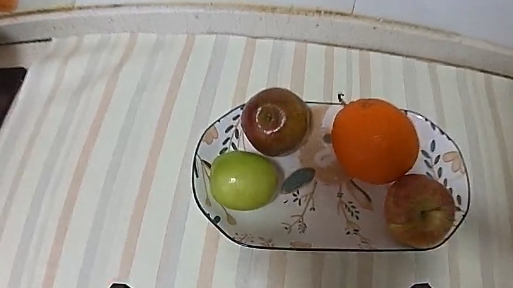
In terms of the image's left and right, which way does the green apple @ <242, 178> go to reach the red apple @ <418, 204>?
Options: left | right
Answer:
right
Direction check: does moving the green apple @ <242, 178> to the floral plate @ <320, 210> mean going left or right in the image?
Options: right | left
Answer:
right
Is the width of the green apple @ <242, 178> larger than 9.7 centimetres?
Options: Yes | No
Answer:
No
